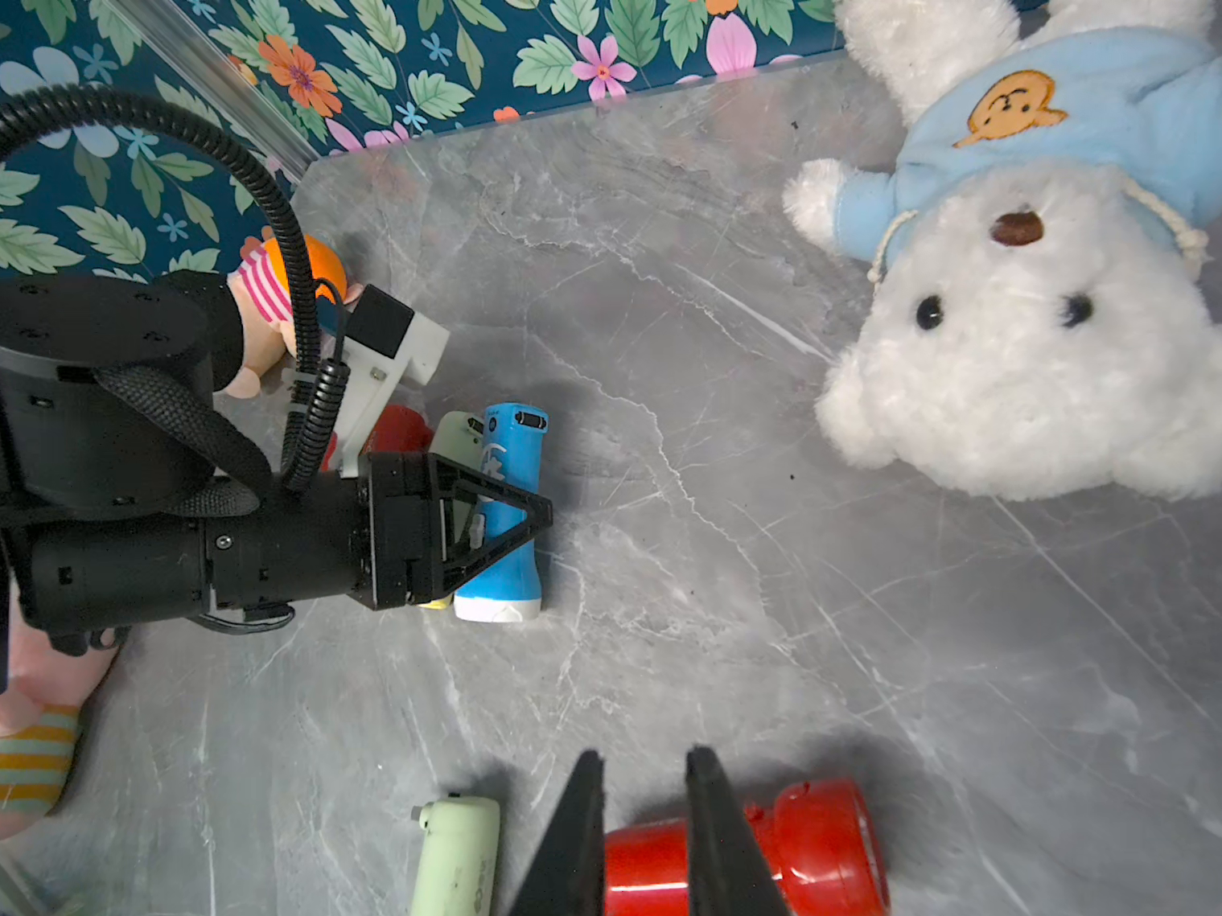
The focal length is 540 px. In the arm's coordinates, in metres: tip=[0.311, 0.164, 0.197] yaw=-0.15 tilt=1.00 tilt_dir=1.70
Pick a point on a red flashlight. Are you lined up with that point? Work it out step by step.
Red flashlight: pixel (816, 842)
Going straight down, the gripper lands at: (633, 778)
Gap right in the image ≈ 0.012 m
Gap up in the image ≈ -0.019 m
Image right, in the arm's axes = (cos(yaw), sin(yaw)) = (cos(-0.15), sin(-0.15)) = (0.989, -0.149)
Image up, in the arm's axes = (-sin(yaw), cos(yaw)) = (0.149, 0.989)
Move = gap right * image right + gap up * image up = 0.012 * (0.989, -0.149) + (-0.019) * (0.149, 0.989) = (0.009, -0.021) m
Target = tip + move = (0.311, 0.164) + (0.009, -0.021) = (0.320, 0.143) m
Length of the move = sqrt(0.009^2 + (-0.021)^2) = 0.023 m
Lined up (within 0.02 m)? 0.023 >= 0.02, so no
